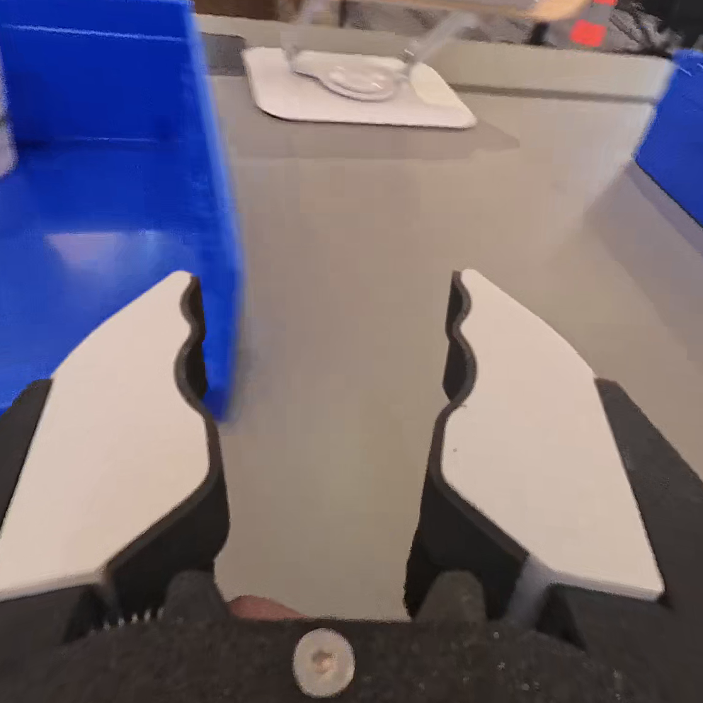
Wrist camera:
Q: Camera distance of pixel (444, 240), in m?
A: around 0.376 m
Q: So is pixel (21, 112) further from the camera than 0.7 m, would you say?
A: no
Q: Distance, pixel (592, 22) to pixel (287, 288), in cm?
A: around 190.5 cm
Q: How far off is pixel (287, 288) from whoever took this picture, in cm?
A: around 31.3 cm
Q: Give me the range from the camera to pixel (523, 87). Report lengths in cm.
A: around 61.3 cm
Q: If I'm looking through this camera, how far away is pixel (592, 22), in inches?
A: around 64.8 in
